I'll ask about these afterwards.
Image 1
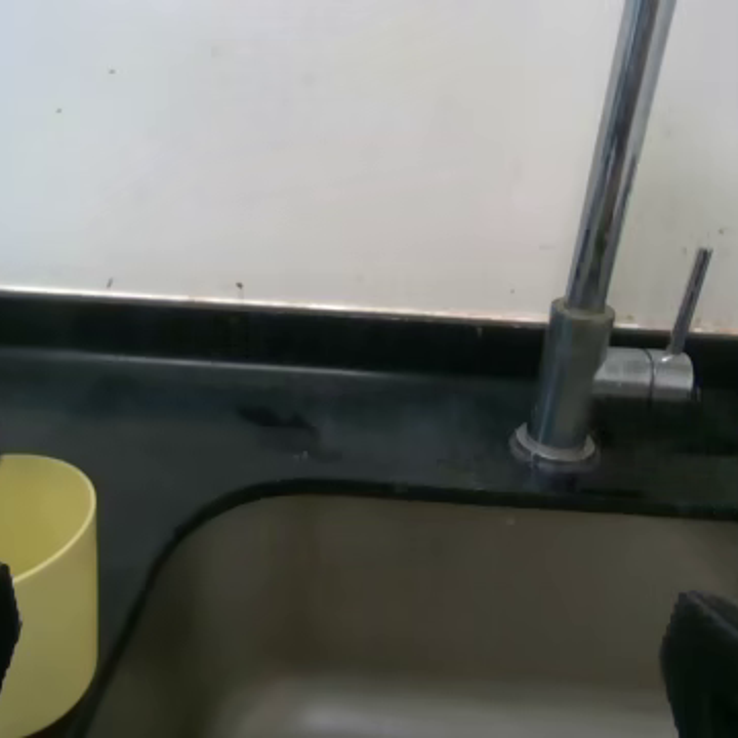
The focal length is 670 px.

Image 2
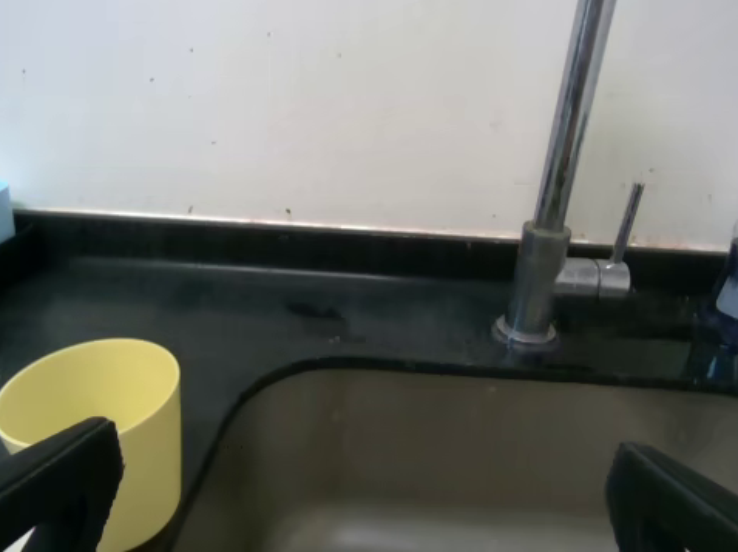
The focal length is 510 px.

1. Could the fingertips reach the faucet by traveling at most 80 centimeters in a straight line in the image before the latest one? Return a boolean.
true
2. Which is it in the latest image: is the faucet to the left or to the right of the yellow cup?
right
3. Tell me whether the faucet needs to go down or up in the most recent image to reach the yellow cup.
down
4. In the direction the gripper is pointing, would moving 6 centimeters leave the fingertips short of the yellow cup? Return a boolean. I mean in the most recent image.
true
